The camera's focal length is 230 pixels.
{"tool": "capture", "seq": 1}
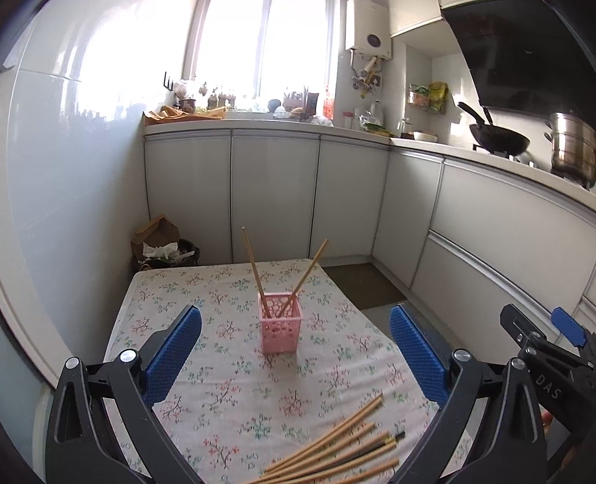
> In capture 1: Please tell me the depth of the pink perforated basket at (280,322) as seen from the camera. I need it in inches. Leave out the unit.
14.8
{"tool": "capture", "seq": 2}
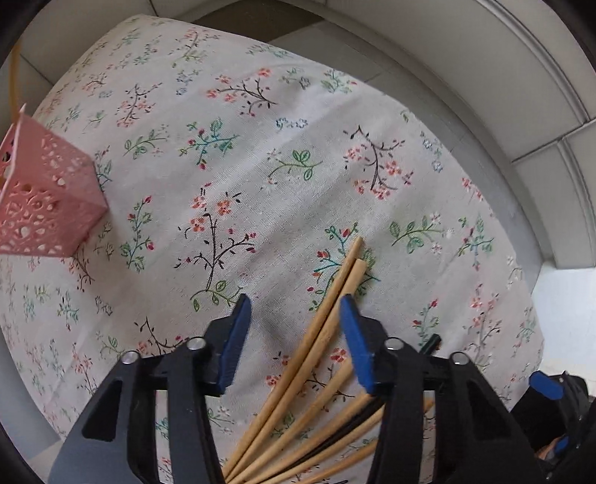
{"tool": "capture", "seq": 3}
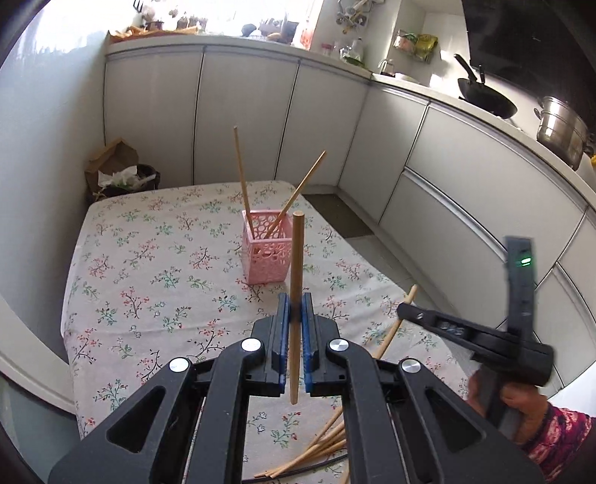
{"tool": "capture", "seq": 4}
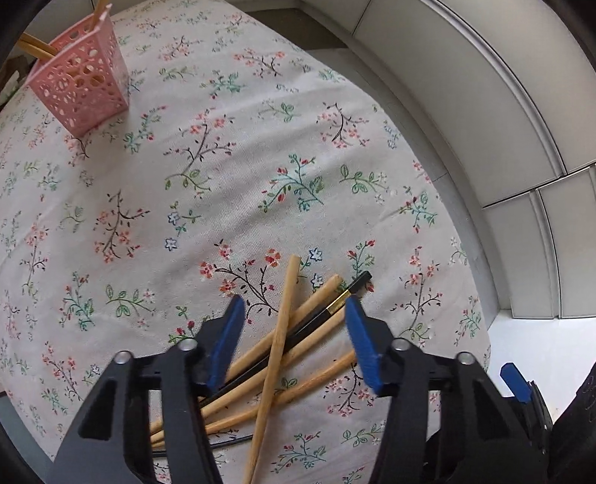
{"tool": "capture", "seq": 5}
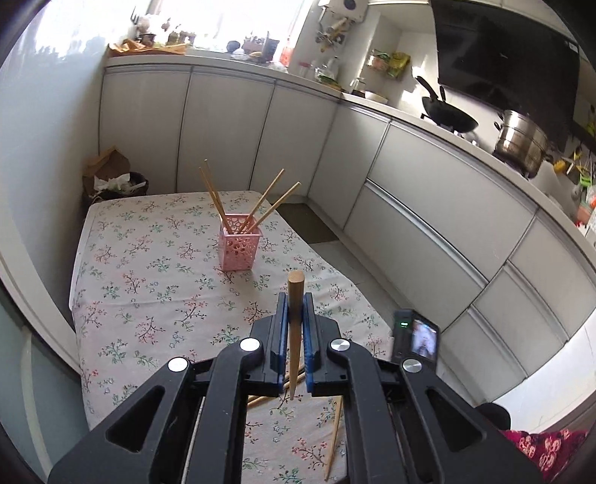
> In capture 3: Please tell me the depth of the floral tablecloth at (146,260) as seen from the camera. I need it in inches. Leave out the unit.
13.8
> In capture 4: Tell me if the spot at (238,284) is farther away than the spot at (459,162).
no
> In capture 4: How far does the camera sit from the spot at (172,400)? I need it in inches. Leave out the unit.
1.8
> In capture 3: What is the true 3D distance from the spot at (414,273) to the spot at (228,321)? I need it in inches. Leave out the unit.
34.9
